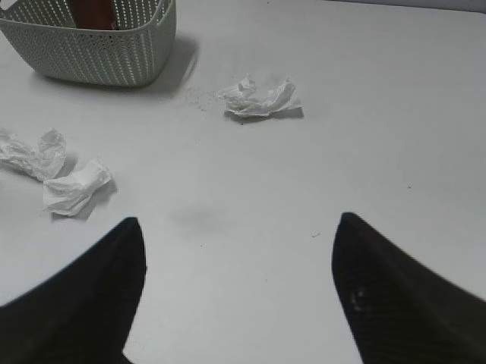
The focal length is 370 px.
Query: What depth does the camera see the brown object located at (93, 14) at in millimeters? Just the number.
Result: 530
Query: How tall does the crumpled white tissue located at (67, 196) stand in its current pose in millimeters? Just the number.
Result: 27
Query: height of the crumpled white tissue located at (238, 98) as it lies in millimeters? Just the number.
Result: 38
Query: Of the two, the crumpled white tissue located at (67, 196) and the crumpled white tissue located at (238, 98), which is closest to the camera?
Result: crumpled white tissue located at (67, 196)
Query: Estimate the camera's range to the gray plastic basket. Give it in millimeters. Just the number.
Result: 421
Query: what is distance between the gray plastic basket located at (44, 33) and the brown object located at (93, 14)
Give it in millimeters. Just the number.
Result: 128
